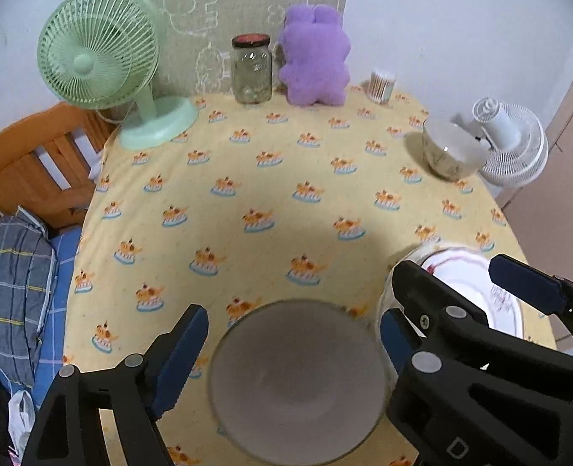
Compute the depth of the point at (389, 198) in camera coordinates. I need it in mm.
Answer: Approximately 347mm.
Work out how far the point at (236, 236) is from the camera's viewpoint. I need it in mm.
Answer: Approximately 307mm.
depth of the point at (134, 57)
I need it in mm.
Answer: Approximately 238mm.
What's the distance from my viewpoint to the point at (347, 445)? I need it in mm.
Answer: Approximately 124mm.
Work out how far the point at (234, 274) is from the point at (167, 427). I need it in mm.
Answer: Approximately 187mm.
